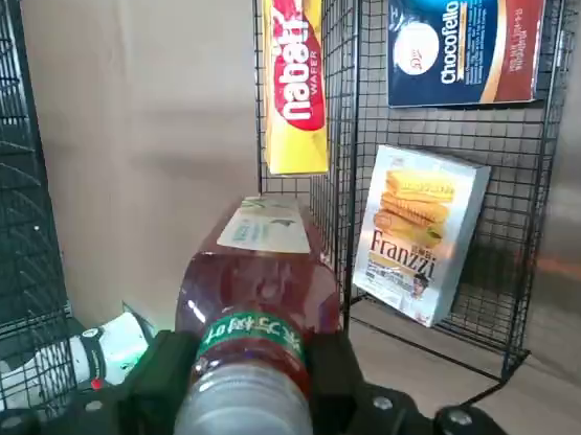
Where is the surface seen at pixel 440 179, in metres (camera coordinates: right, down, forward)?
(0.131, -0.034, 0.359)

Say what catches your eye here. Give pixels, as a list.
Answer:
- slim reddish-brown tea bottle (260,300)

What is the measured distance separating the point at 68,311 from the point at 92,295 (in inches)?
15.12

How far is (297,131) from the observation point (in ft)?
0.79

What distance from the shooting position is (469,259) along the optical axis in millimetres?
401

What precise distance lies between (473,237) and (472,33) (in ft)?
0.61

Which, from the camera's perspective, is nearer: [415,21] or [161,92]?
[415,21]

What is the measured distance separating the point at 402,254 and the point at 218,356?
31.4cm

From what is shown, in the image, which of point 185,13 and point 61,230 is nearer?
point 185,13

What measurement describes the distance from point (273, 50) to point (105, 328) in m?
0.99

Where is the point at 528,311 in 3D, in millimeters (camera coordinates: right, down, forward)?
(217, 86, 373)

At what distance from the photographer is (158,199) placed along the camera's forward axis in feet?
2.80

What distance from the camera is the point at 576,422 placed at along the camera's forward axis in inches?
14.26

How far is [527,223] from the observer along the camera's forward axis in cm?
36.0

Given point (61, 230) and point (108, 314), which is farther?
point (61, 230)

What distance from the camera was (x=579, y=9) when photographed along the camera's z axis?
1.010 ft

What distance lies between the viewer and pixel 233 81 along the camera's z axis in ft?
1.99

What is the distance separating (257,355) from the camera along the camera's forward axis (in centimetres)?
11.2
